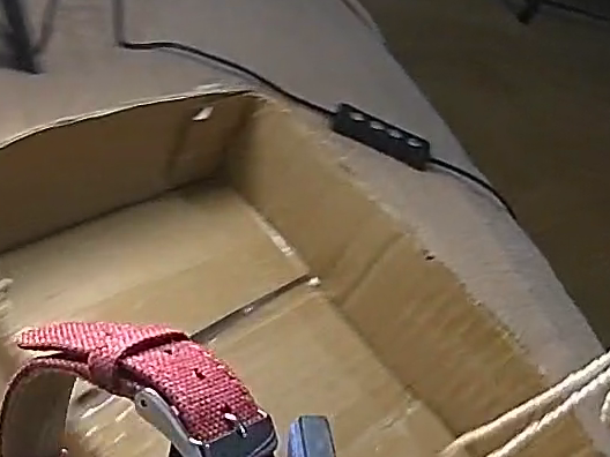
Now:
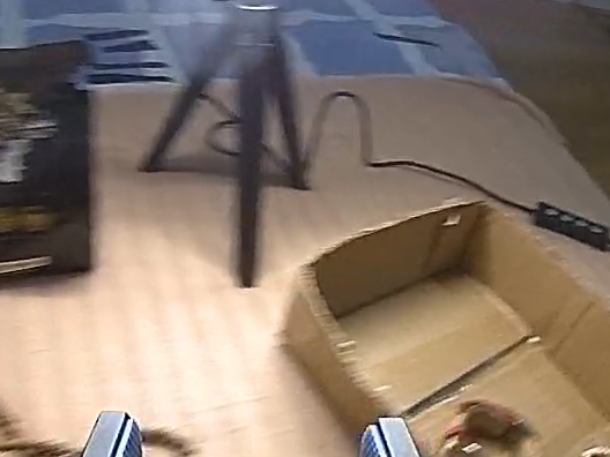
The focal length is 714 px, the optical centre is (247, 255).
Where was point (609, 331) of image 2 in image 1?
[417, 277]
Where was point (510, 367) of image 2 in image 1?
[277, 317]
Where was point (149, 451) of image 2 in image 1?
out of view
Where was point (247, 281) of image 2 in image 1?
out of view
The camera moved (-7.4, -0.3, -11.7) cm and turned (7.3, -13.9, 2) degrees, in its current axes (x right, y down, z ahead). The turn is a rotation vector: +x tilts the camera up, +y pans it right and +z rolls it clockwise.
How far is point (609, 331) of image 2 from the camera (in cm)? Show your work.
In image 1: (417, 277)
Lens distortion: too large to triangulate
Depth ≈ 40.6 cm
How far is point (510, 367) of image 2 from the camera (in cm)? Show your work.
In image 1: (277, 317)
Lens distortion: too large to triangulate
Depth ≈ 43.3 cm
